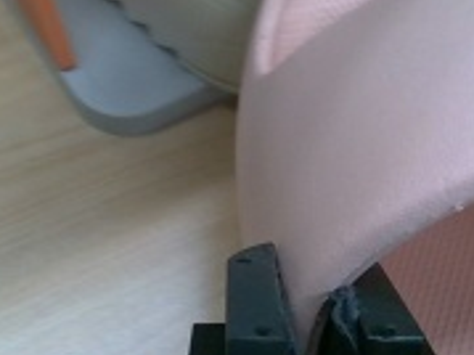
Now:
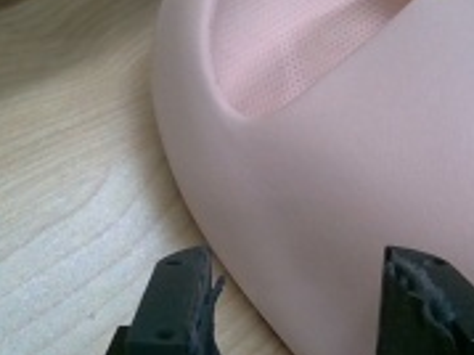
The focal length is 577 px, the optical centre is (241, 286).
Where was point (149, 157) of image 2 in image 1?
hidden
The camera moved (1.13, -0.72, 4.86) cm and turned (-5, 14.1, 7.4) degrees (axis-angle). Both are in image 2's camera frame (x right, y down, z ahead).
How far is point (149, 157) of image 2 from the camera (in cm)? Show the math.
Same point in image 1: hidden, so can't triangulate
Depth by eye ≈ 17.5 cm
